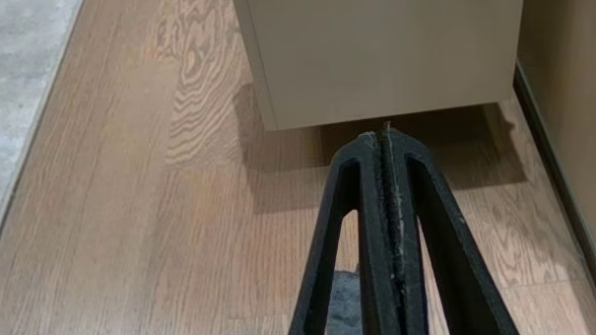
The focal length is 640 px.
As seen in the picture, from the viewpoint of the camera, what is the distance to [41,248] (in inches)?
40.23

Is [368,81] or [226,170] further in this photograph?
[226,170]

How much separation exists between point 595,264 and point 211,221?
56.6cm

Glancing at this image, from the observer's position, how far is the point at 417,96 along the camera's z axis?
0.935m

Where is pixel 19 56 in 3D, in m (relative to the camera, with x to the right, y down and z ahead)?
(-0.604, -0.241, 1.397)

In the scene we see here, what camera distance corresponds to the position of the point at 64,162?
1.153 metres

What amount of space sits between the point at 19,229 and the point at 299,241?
468 mm

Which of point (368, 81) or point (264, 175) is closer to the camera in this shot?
point (368, 81)

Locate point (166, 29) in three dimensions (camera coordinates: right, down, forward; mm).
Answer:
(-288, -304, 1403)

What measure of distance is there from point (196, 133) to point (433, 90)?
1.463ft

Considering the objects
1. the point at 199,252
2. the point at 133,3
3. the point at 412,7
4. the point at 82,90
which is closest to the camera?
the point at 412,7

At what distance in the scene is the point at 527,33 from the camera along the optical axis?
0.989m

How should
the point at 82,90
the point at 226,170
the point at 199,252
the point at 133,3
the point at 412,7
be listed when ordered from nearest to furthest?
the point at 412,7, the point at 199,252, the point at 226,170, the point at 82,90, the point at 133,3

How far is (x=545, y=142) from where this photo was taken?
3.192 ft

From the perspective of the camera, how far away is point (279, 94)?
0.921 meters

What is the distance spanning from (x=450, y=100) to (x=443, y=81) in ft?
0.130

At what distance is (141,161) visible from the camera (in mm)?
1125

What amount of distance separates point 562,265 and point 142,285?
603 millimetres

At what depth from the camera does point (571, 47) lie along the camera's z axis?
0.823 metres

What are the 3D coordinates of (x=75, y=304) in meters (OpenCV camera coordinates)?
(-0.327, 0.200, 0.938)

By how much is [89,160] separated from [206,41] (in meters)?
0.367

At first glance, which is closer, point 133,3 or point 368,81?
point 368,81

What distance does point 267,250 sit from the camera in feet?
3.118
